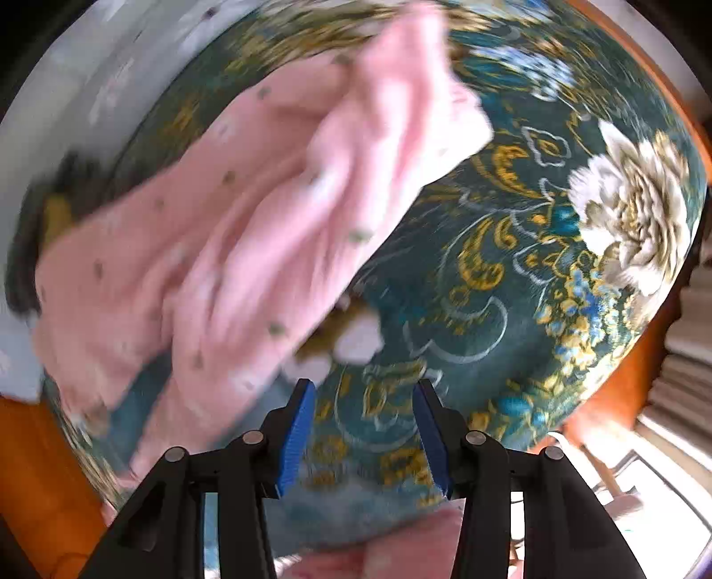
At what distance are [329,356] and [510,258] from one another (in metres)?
0.190

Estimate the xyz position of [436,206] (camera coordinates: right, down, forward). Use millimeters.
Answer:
(70, -92, 222)

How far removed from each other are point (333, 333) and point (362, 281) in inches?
2.16

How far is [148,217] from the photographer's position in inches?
9.54

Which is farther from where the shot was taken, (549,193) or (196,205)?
(196,205)

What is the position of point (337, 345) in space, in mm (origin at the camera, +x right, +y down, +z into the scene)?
(-18, 32, 255)

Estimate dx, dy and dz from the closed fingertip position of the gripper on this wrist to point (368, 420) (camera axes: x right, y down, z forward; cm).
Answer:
(1.0, 7.1, 12.9)

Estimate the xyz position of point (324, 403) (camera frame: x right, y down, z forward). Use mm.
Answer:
(-33, 92, 265)

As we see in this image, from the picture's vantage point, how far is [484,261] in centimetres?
21.9

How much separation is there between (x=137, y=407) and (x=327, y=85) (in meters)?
0.509

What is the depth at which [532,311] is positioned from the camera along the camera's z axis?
21.4 cm

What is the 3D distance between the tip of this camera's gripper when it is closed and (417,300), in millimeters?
126

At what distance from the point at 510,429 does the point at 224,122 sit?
0.453 meters

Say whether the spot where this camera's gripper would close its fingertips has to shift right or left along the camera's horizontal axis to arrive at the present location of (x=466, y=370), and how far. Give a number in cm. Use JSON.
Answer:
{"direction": "right", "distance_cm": 9.8}

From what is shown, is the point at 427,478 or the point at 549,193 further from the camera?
the point at 427,478

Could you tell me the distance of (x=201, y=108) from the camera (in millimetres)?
261

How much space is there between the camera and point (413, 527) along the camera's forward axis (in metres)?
0.252

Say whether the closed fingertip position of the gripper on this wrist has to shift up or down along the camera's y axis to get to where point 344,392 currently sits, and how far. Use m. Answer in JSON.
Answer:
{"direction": "down", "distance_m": 0.042}

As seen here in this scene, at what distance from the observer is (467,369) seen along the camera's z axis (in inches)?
9.16

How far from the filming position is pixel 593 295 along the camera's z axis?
19.6 centimetres

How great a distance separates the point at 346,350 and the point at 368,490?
16.9 centimetres

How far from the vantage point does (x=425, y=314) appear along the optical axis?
0.235 meters

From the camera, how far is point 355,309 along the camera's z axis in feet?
0.812

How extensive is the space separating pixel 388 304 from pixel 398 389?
0.260 feet
